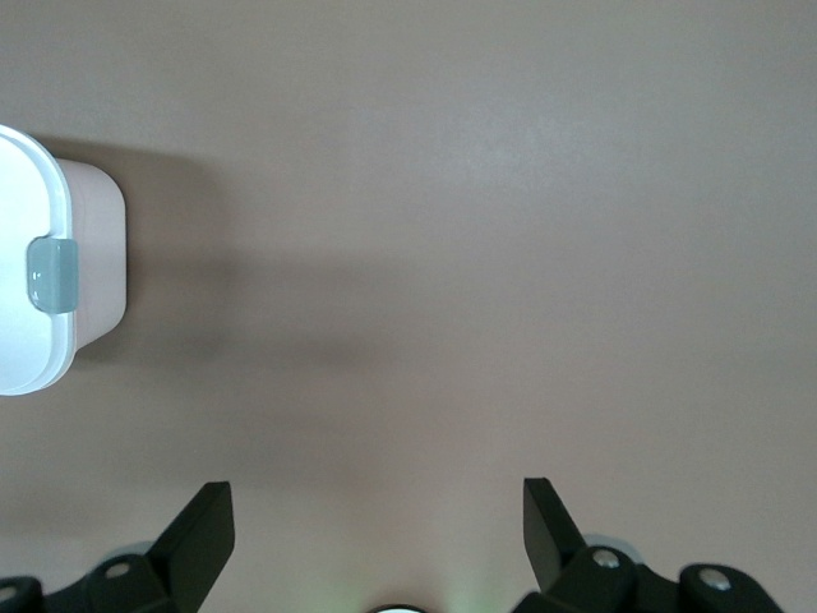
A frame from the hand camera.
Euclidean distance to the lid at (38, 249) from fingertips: 40.9 centimetres
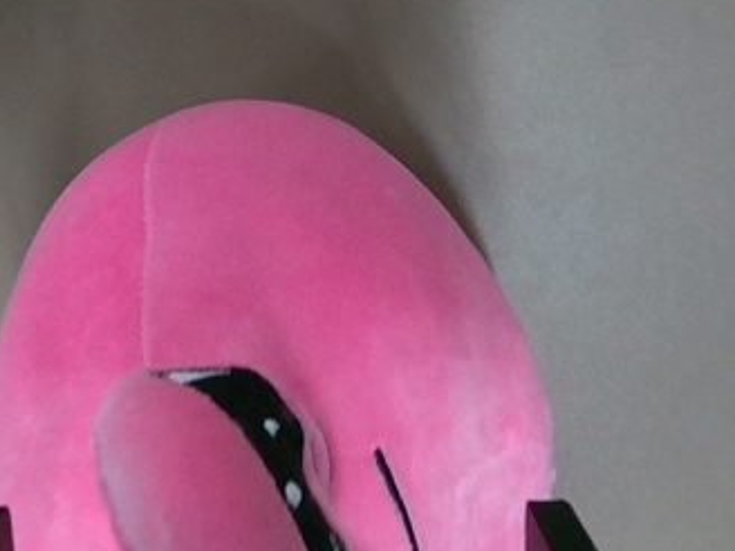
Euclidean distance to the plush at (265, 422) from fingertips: 1.8 centimetres
